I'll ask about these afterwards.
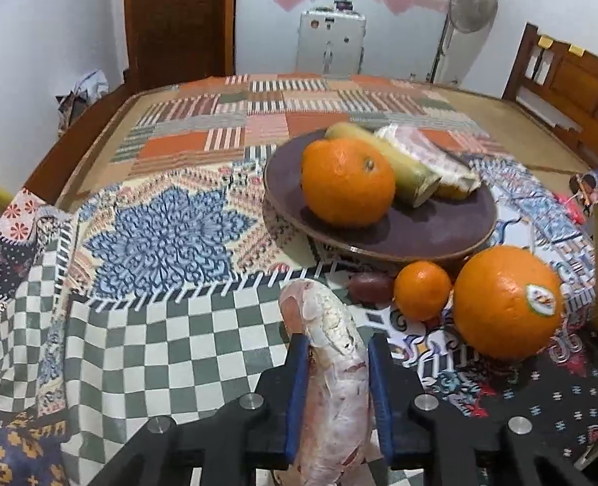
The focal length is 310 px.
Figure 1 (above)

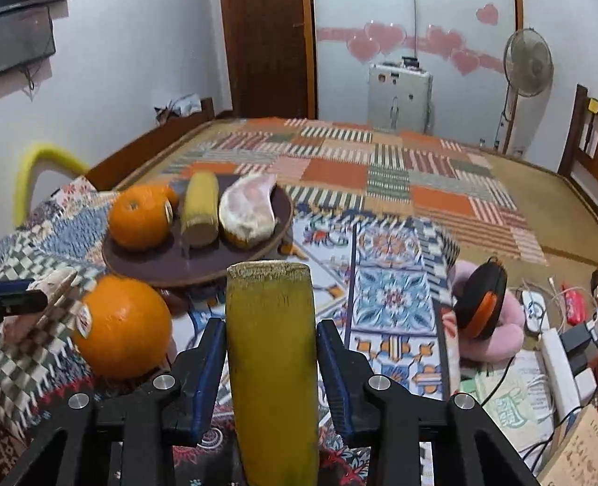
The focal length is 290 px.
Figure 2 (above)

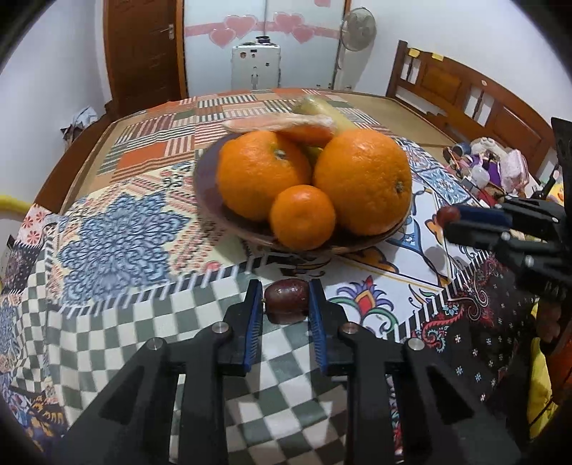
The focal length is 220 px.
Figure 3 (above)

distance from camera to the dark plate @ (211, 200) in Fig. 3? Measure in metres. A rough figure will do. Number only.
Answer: 0.15
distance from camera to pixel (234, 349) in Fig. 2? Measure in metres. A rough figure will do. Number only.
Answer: 0.11
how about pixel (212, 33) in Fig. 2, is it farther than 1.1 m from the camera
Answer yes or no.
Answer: Yes.
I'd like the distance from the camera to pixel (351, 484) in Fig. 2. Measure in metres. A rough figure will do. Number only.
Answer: 0.11
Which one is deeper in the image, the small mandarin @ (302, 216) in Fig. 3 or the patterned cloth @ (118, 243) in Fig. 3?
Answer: patterned cloth
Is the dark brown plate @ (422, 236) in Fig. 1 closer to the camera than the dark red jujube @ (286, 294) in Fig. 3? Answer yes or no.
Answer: No.
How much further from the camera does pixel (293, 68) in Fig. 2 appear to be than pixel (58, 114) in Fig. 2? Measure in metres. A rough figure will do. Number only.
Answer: 1.35
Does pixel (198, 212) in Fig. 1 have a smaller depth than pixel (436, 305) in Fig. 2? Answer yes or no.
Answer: No.
